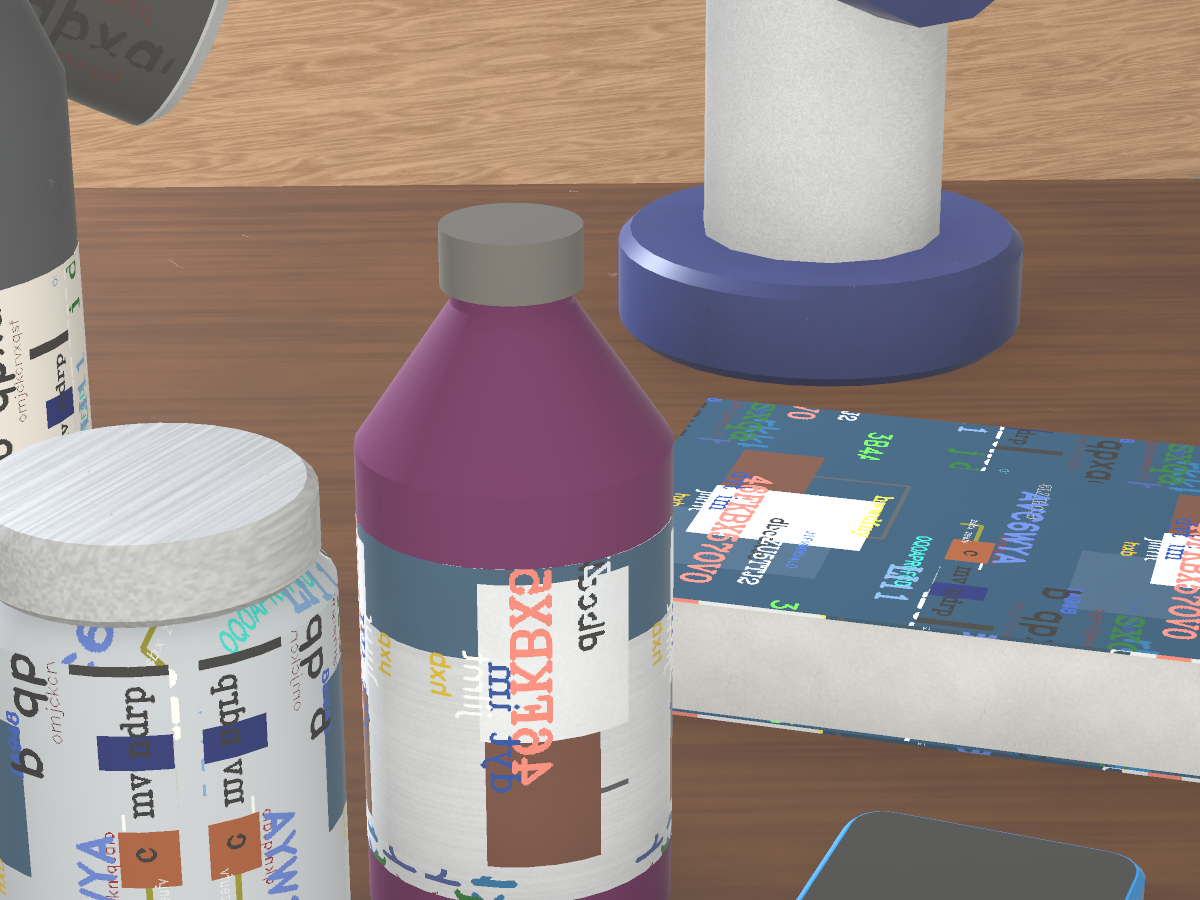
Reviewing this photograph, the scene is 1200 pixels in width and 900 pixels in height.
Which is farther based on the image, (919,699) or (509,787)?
(919,699)

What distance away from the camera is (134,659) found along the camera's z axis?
0.477 meters

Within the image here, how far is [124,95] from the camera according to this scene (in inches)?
30.59

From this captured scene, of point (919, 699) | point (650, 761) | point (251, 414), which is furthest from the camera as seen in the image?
point (251, 414)

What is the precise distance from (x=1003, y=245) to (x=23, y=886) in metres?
0.556

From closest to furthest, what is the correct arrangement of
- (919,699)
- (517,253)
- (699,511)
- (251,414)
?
(517,253), (919,699), (699,511), (251,414)

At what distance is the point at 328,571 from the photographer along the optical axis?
509mm

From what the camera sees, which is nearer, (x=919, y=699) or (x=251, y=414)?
(x=919, y=699)

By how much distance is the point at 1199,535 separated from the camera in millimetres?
751

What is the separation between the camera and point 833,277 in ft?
3.111

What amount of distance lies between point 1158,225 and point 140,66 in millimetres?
492

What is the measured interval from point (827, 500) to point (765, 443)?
45 mm

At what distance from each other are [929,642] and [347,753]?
0.146m

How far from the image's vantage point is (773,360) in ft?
3.110

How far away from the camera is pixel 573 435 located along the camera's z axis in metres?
0.582

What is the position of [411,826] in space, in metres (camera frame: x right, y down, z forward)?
(-0.040, 0.080, 0.613)

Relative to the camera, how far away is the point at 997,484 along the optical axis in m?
0.784

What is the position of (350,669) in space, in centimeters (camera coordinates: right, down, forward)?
(-6.5, 5.8, 75.2)

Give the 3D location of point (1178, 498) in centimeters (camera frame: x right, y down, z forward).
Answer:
(15.6, 1.3, 77.5)

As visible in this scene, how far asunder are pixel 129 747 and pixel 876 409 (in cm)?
48.5

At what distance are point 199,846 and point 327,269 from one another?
0.598 metres

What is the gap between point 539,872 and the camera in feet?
1.993
